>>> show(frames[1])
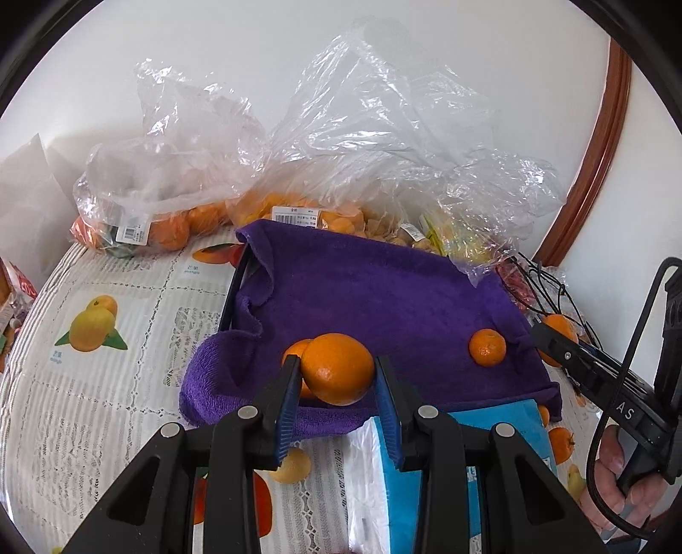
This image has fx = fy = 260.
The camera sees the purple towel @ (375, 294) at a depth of 28 centimeters.
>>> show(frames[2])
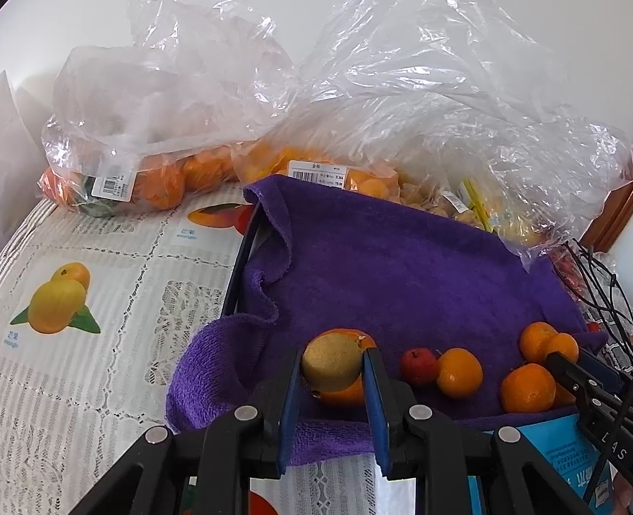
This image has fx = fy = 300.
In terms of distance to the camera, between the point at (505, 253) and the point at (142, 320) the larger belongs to the point at (505, 253).
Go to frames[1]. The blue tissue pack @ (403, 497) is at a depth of 9 centimeters.
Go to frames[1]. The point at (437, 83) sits 20 centimeters from the camera.
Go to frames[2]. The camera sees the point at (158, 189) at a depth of 23 centimeters.
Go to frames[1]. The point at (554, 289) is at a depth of 39 centimeters.
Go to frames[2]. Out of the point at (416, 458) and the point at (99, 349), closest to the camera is the point at (416, 458).
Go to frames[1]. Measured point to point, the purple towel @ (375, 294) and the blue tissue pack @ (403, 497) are 21 centimeters apart.
